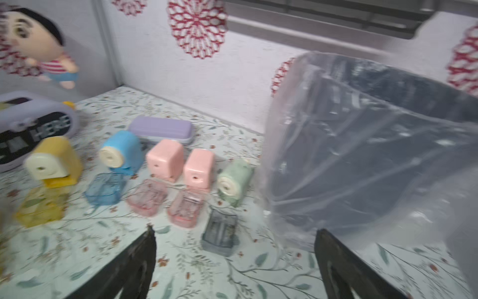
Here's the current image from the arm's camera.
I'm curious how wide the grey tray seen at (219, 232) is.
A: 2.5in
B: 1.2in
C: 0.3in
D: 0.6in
A
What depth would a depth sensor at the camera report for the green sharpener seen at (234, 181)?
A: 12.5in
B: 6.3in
A
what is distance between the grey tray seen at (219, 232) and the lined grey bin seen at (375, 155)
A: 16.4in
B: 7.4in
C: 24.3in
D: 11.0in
D
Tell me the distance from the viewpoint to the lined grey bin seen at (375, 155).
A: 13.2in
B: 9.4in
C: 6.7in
C
